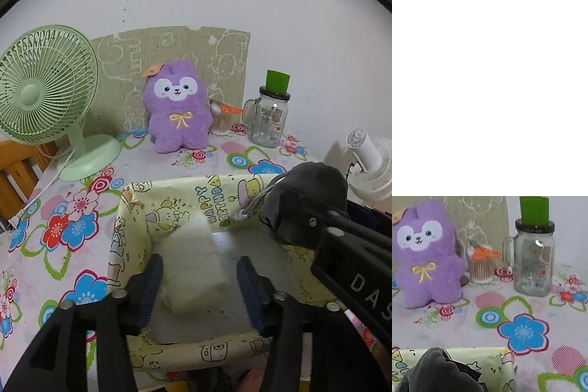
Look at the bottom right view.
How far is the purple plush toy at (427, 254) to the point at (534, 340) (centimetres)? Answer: I get 23.5 centimetres.
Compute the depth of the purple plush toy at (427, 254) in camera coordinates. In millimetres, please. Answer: Around 372 millimetres.
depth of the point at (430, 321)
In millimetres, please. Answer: Maybe 363 millimetres.
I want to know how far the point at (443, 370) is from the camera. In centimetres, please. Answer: Estimated at 8.6 centimetres.
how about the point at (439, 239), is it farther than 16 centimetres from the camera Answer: Yes.
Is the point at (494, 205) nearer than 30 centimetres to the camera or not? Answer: No.
